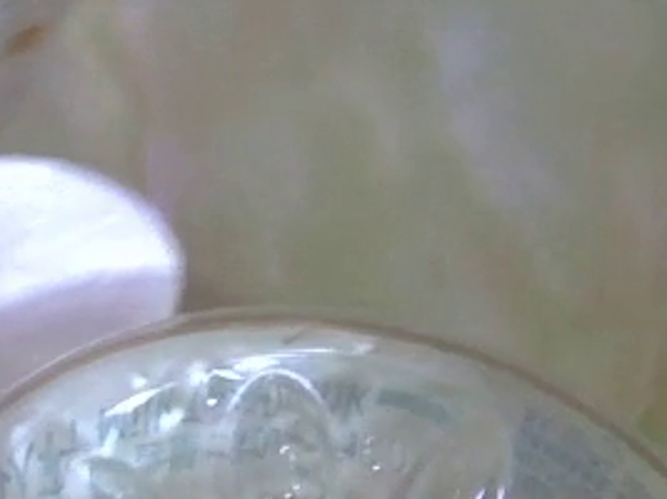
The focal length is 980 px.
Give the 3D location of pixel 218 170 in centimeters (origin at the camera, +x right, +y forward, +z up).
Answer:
(-1.5, 12.6, 1.0)

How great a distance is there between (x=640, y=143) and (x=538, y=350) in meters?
0.024

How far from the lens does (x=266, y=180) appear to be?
12.0 cm

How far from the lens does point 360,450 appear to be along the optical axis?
7.1cm

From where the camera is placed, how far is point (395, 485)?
7.0cm

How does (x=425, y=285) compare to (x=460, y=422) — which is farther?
(x=425, y=285)

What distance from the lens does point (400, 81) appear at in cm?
10.3

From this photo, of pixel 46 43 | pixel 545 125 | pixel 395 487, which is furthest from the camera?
pixel 46 43

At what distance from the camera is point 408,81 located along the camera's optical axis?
0.102 metres

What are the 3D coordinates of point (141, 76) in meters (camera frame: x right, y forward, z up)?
(-0.025, 0.131, 0.023)

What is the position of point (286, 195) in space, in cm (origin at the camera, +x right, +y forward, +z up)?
(-0.6, 11.9, 0.6)

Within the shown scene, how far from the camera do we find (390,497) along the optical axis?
0.227 feet

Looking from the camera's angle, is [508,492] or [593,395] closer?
[508,492]

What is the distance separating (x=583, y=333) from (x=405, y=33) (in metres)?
0.034

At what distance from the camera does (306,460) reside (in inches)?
2.76

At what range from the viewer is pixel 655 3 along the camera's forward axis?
0.273ft

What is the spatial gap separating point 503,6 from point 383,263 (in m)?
0.032

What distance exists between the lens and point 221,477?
0.069 metres

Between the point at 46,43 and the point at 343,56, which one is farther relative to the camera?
the point at 46,43

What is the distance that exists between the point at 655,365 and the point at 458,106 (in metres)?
0.031

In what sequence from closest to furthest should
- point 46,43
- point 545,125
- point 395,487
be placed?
1. point 395,487
2. point 545,125
3. point 46,43

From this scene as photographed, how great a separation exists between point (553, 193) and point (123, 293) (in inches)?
1.78
